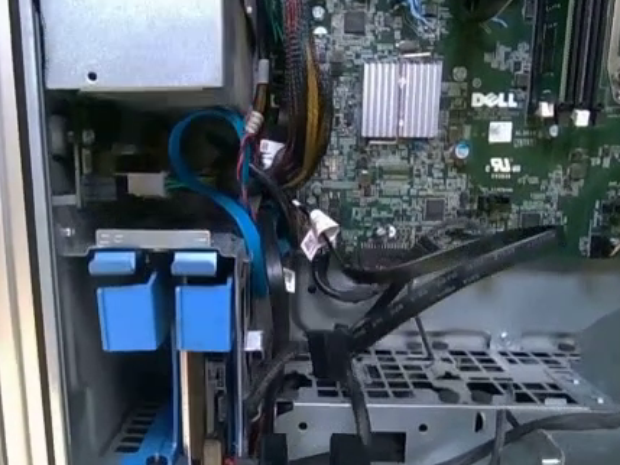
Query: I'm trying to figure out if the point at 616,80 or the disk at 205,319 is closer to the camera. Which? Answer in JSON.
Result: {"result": "disk at 205,319"}
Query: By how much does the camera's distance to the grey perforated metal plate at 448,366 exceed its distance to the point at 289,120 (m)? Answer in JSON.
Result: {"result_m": 0.063}
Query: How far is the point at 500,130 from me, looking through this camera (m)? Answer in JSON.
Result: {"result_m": 0.347}
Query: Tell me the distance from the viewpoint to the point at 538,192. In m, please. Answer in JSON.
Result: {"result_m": 0.355}
